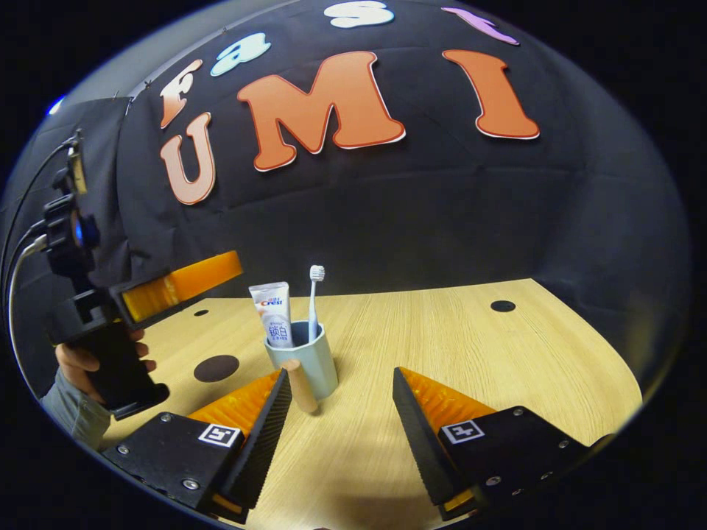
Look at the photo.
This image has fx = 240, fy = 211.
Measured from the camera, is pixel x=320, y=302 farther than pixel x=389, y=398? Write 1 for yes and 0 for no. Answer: 1
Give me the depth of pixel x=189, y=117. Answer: 17.7 in.
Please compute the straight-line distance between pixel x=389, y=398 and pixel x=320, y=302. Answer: 14.9 in.
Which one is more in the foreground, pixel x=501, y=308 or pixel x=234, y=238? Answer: Pixel x=501, y=308.
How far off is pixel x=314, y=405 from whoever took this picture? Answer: 8.2 in.
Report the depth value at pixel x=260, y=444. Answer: 2.5 in.
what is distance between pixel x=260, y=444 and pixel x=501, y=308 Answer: 17.9 in.
